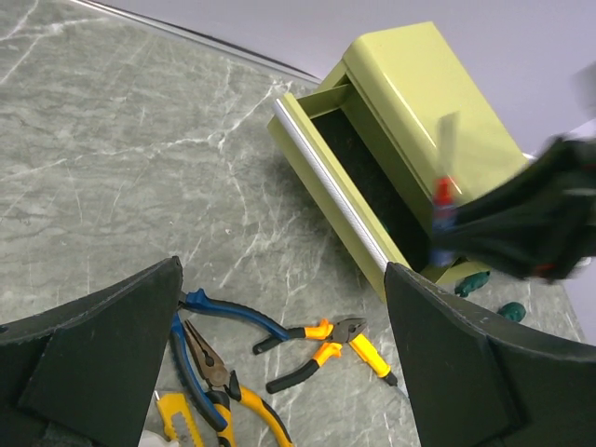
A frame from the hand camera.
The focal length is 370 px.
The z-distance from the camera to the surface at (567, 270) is 27 centimeters.
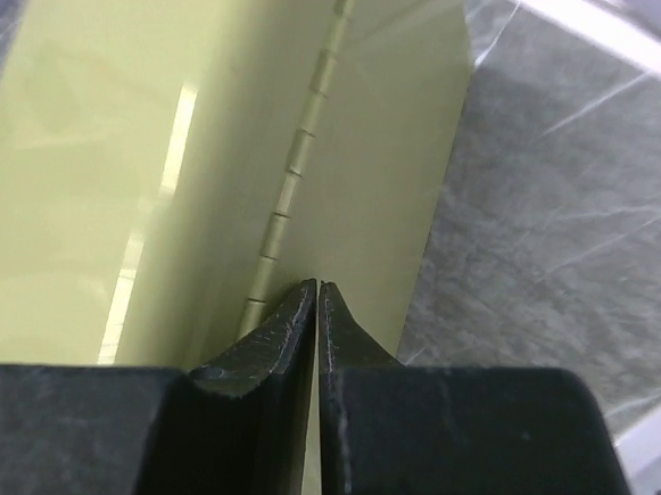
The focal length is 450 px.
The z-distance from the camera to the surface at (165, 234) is 11 centimeters.
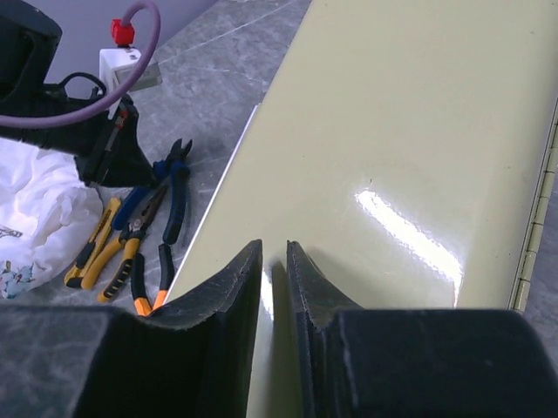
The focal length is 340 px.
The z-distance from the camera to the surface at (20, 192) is 51 centimeters.
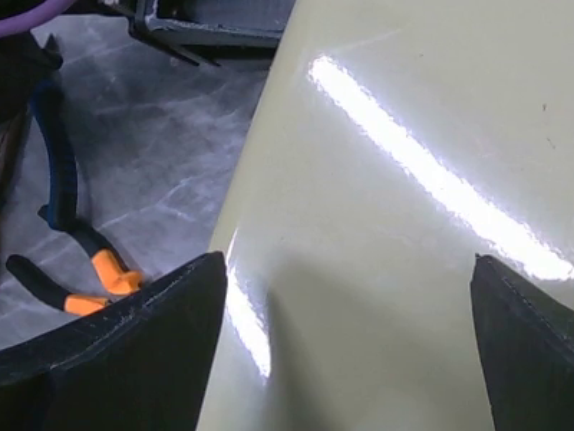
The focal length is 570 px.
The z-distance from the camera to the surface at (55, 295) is 39 centimeters.
